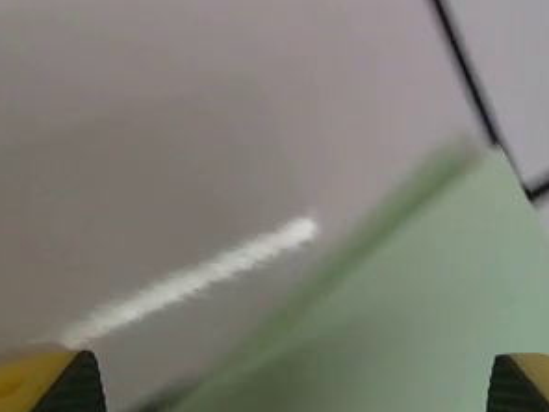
[request] Is the paper at column 436, row 373 less than 3.4 inches out from the lens?
[reply] no
[request] Tell me the distance from the camera to the point at column 395, row 240. Roughly is fine.
[reply] about 5 inches
[request] Are the camera and the point at column 69, row 359 less than 6 inches apart?
[reply] yes
[request] Along the viewing direction, how far away is the point at column 301, row 206? Roughly is fine.
[reply] about 5 inches
[request] From the camera, how far is the point at column 540, row 301? Roughly is fine.
[reply] about 6 inches
[request] How far would I have to move to get from the point at column 69, row 359 to the point at column 301, row 206 in a straight line? Roughly is fine.
[reply] about 2 inches
[request] Tell me the distance from the viewpoint to the point at column 104, row 284. Roughly is fine.
[reply] about 4 inches
